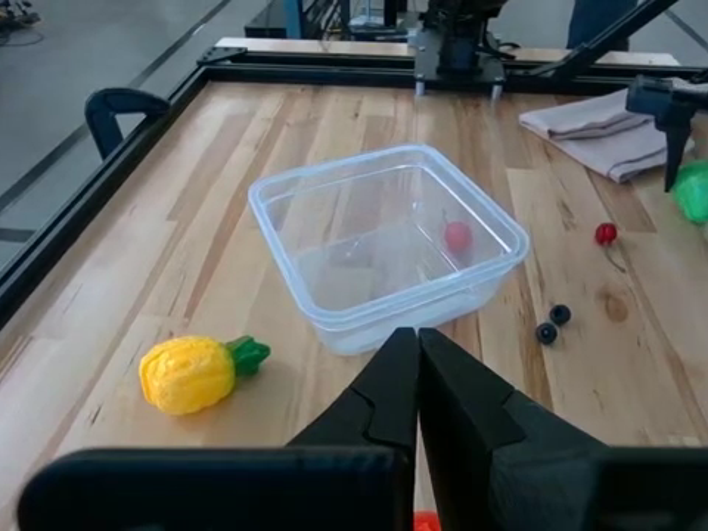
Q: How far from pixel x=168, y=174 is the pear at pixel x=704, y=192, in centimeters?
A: 53.5 centimeters
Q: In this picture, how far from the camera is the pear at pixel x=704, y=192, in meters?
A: 0.420 meters
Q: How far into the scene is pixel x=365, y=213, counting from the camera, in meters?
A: 0.468 meters
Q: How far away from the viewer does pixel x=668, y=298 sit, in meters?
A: 0.371 meters
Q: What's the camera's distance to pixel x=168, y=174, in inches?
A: 20.8 inches
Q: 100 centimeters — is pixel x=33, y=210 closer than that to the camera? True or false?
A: false
